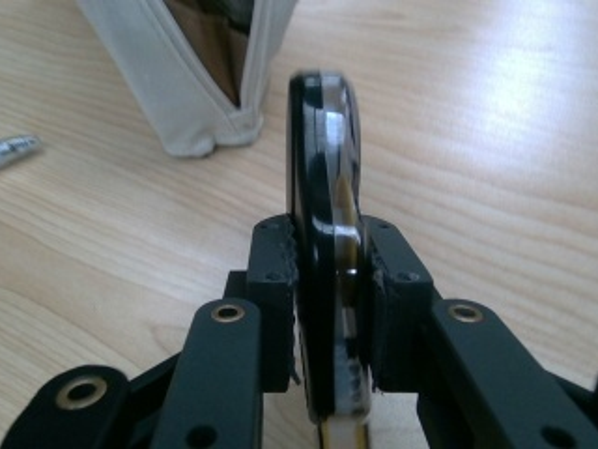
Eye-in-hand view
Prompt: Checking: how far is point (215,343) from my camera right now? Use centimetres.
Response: Relative to the camera, point (215,343) sits at a depth of 6.3 cm.

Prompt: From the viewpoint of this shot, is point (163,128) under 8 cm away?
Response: No.

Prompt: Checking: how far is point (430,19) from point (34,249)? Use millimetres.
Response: The vector from point (430,19) to point (34,249) has a length of 239 mm.

